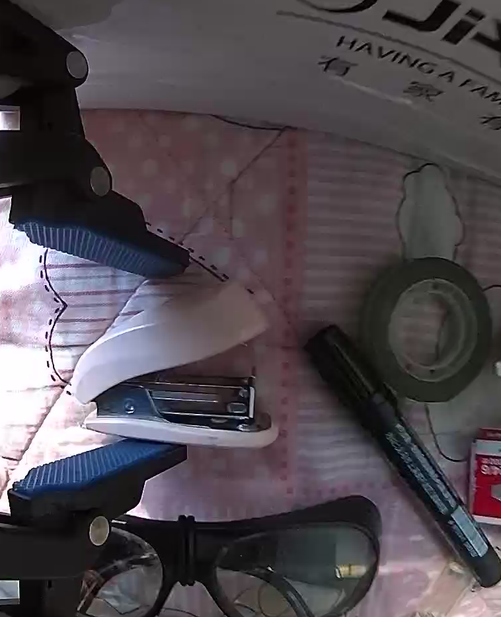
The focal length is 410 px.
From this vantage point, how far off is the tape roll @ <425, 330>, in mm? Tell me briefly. 130 mm.
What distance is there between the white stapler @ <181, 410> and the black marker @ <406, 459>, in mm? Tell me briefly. About 77 mm apart.
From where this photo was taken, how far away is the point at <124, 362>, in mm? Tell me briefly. Approximately 111 mm.
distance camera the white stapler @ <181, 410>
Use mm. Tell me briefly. The camera is 115 mm from the white stapler @ <181, 410>.
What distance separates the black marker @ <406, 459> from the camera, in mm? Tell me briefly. I'd say 124 mm.
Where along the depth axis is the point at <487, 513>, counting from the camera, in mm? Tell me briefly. The depth is 126 mm.
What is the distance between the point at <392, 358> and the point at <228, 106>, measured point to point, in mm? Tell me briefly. Just about 98 mm.
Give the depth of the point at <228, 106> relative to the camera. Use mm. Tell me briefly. Somewhere near 117 mm.
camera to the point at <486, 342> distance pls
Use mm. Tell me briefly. Its depth is about 128 mm.
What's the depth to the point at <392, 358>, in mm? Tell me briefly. About 128 mm from the camera.
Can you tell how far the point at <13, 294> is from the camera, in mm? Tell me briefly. Estimated at 124 mm.
